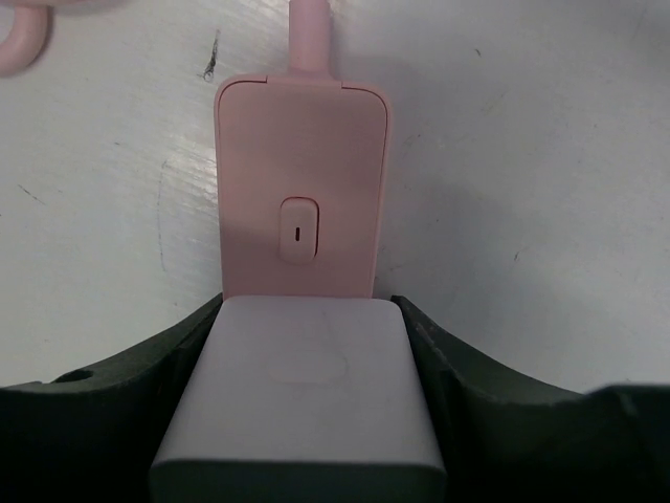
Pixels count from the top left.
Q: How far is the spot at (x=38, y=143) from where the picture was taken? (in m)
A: ~0.124m.
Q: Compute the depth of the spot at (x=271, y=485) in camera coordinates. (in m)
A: ~0.066m.
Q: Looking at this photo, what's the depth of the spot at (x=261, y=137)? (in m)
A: ~0.104m.
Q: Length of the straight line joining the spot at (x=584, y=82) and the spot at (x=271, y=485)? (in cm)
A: ~12.6cm.
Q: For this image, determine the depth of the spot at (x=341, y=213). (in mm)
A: ~112mm.
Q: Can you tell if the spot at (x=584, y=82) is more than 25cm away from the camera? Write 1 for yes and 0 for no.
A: 0
